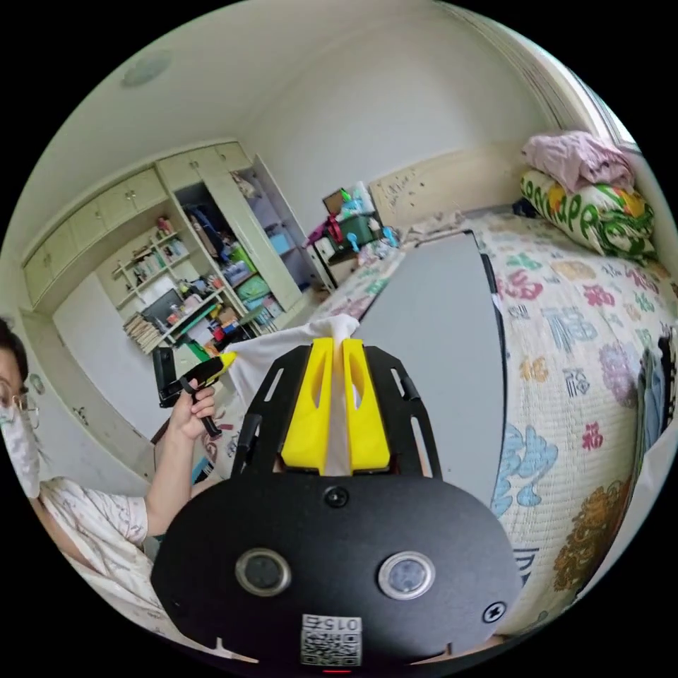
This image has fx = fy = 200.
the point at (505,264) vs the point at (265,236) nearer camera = point at (505,264)
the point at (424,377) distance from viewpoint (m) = 0.71
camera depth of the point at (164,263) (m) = 3.10
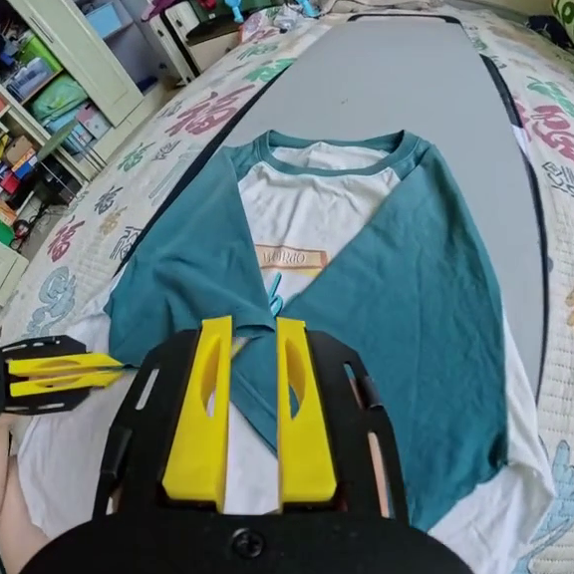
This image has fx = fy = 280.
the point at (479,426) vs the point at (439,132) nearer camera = point at (479,426)
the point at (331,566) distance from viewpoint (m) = 0.04
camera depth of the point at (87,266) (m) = 0.71
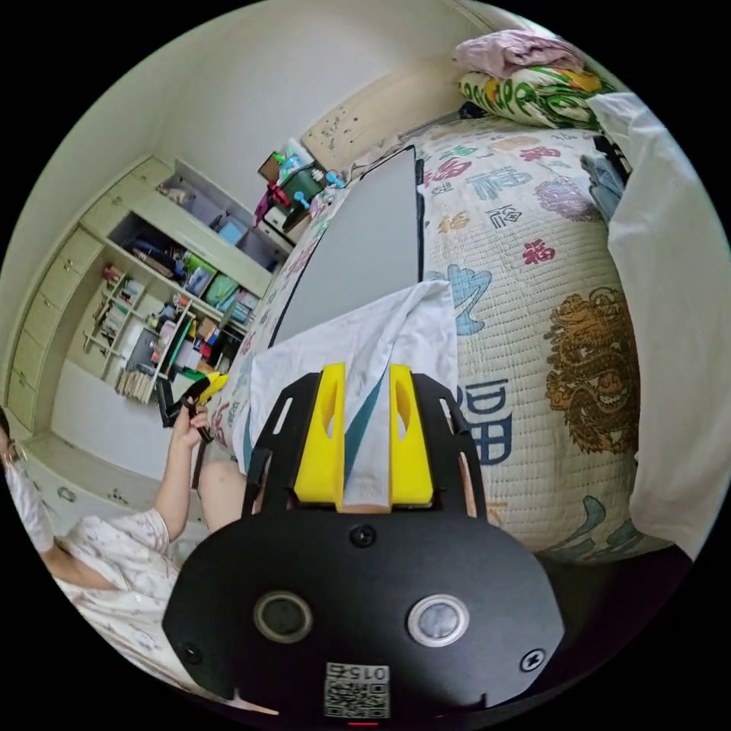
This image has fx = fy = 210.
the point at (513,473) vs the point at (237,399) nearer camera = point at (513,473)
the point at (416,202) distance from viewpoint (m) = 0.72
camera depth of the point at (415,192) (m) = 0.78
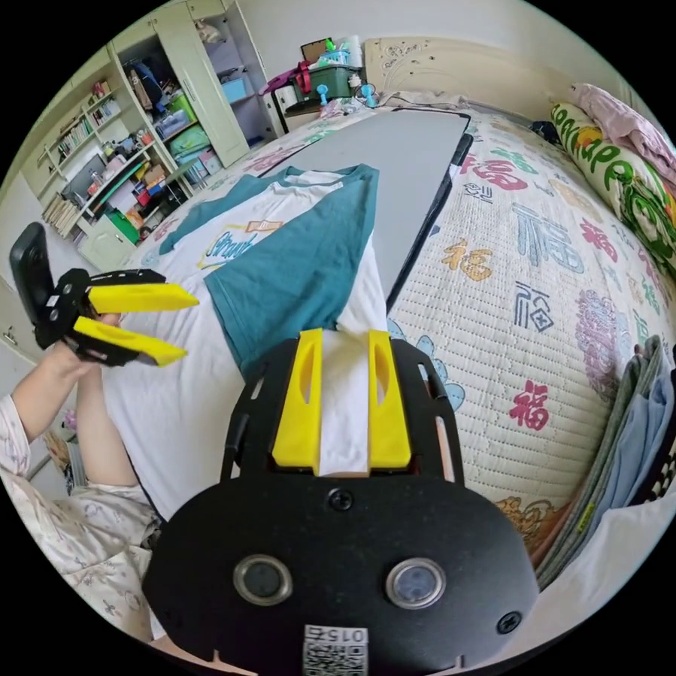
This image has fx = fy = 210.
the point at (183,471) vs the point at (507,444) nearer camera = point at (507,444)
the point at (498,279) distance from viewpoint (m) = 0.37
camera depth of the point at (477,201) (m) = 0.47
